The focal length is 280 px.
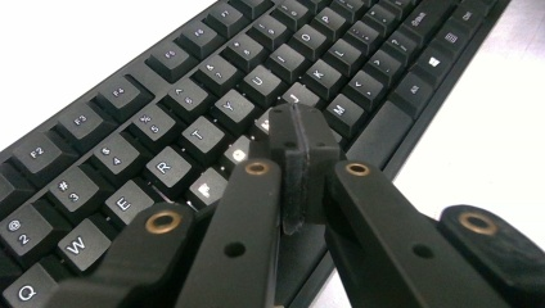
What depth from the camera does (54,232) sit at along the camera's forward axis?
3.77 inches

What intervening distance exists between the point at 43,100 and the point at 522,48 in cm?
28.6

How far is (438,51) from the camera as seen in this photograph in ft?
0.489

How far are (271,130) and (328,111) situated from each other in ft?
0.143

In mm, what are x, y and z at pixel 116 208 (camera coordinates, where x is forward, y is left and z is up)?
(100, 56, -20)

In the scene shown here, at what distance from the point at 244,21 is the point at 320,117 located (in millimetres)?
78

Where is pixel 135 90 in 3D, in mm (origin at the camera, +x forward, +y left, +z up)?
(120, 59, 27)

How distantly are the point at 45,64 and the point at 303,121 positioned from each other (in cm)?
14.5

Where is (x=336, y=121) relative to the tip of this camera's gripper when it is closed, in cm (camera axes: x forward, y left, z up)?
(1.8, -2.4, 1.0)

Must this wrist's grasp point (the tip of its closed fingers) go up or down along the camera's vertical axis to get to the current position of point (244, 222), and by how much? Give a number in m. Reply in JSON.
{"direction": "down", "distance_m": 0.019}

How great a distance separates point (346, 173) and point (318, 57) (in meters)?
0.087

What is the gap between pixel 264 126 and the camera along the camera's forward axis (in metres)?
0.119

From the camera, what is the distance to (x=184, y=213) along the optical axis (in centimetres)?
6.6

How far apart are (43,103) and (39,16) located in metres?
0.063

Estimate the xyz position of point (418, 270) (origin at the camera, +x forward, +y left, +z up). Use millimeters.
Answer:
(48, -25, -20)

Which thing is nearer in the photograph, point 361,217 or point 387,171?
point 361,217

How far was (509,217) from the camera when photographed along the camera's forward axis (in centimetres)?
13.4

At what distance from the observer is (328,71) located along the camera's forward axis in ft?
0.441

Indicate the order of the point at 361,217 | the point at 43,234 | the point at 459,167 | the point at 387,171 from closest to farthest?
the point at 361,217 < the point at 43,234 < the point at 387,171 < the point at 459,167

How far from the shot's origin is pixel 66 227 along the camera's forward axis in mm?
98

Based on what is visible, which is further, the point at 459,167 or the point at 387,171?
the point at 459,167

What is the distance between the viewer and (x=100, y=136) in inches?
4.48

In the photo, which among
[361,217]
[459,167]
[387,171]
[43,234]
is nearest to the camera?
[361,217]

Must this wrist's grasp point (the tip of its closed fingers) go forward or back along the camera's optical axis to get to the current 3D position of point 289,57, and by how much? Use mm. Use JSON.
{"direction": "forward", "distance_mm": 28}

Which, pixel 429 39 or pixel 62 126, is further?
pixel 429 39

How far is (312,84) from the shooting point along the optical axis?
13.2 cm

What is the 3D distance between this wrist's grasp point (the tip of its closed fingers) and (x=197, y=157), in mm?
36
